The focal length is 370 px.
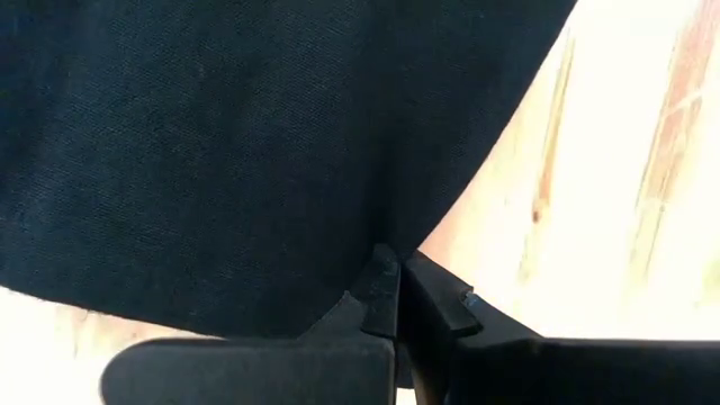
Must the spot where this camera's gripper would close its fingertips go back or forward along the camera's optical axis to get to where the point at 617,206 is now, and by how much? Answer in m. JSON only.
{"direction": "forward", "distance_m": 0.033}

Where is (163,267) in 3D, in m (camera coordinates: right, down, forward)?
(-0.053, 0.016, 0.097)

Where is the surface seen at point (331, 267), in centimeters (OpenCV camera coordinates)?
(-1.0, 1.8, 11.0)

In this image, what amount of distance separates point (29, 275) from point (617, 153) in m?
0.19

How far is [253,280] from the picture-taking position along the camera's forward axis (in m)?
0.10

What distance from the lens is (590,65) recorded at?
0.13 metres

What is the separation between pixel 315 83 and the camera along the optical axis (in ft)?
0.33

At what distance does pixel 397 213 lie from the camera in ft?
0.37

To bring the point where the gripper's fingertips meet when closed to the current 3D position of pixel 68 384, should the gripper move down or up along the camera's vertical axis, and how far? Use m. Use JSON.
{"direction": "down", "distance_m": 0.028}

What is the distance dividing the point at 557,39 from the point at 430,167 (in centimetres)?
6.5

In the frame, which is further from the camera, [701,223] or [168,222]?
[701,223]

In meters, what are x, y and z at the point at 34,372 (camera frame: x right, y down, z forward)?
(-0.084, 0.042, 0.092)

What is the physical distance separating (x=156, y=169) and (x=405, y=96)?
7.1 centimetres

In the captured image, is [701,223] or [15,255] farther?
[701,223]

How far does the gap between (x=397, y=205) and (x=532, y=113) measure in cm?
5.9

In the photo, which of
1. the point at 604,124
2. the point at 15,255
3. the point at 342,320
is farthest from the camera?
the point at 604,124

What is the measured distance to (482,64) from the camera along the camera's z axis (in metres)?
0.11

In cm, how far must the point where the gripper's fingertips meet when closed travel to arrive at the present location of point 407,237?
1.2

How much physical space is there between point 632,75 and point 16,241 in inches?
7.87

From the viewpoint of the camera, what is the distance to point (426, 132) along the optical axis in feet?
0.36

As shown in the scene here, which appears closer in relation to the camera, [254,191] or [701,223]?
[254,191]

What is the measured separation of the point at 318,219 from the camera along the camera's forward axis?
107 millimetres

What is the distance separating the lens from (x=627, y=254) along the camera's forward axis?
0.485 feet

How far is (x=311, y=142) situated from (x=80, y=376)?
0.287ft

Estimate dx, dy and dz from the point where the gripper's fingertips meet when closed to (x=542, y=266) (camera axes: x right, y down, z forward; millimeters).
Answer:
(57, 3, 26)

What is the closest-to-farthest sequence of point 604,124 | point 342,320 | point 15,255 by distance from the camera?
point 342,320, point 15,255, point 604,124

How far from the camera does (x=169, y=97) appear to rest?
0.09 metres
